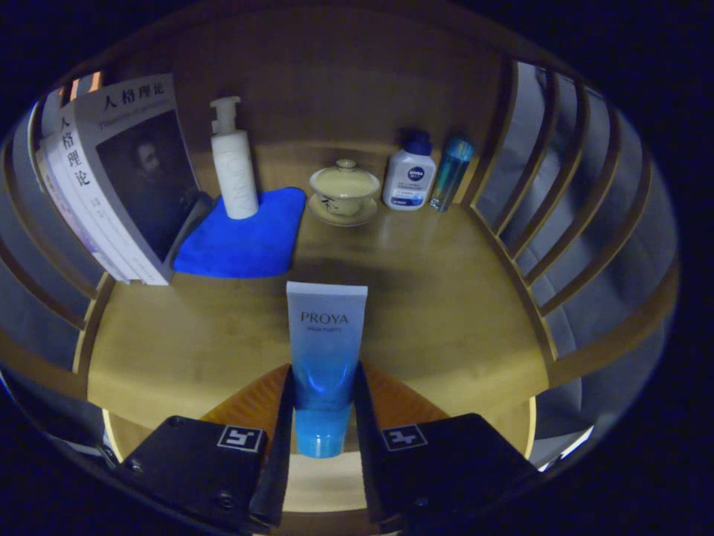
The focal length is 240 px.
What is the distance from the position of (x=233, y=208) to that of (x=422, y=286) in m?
0.240

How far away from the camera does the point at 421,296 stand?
0.234m

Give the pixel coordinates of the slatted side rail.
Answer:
[46, 246]

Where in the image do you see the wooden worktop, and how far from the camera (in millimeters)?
(439,313), 223 millimeters

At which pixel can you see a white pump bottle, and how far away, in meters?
(234,159), 0.212 meters

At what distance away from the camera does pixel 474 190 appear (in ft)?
1.066

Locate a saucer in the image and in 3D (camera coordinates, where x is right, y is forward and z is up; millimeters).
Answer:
[344, 220], at (-13, 273, 63)

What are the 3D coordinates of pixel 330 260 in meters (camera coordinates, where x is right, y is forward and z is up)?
(-0.027, 0.251, 0.009)

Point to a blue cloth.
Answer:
(247, 238)

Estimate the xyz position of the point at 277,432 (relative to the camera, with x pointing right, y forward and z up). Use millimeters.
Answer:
(-28, 67, -73)

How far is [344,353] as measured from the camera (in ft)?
0.382

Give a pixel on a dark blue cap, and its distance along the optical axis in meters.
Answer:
(416, 143), 0.234 meters

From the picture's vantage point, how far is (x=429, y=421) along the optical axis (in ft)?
0.224

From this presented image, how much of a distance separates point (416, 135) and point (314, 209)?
0.160 metres

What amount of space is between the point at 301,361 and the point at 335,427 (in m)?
0.054

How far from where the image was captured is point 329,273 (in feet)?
0.785

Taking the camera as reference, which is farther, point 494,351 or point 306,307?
point 494,351

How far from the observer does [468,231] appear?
31.7cm

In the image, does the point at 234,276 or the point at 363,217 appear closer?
the point at 234,276

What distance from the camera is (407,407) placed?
3.40 inches

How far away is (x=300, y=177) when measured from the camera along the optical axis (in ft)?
0.942

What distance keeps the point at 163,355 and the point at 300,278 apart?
0.543 ft

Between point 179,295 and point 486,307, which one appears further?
point 486,307
